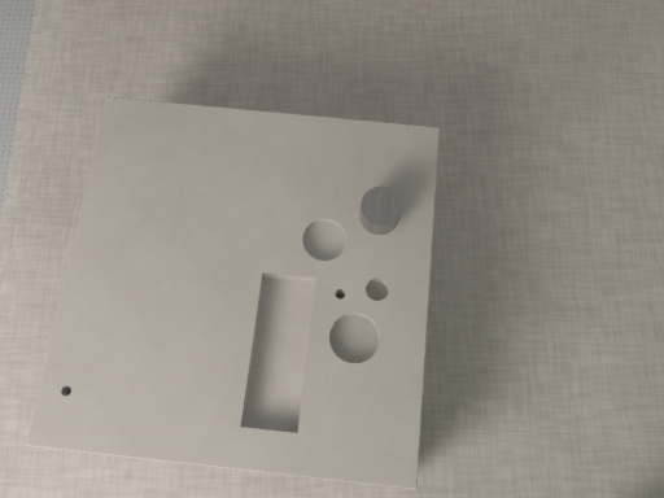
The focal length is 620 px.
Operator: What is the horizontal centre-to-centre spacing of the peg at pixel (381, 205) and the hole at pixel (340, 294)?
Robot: about 0.047m
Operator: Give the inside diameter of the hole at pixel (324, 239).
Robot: about 0.023m
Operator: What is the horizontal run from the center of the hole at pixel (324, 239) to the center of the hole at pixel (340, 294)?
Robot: about 0.030m
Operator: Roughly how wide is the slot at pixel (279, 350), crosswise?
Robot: about 0.028m
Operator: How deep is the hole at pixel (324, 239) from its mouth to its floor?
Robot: about 0.005m
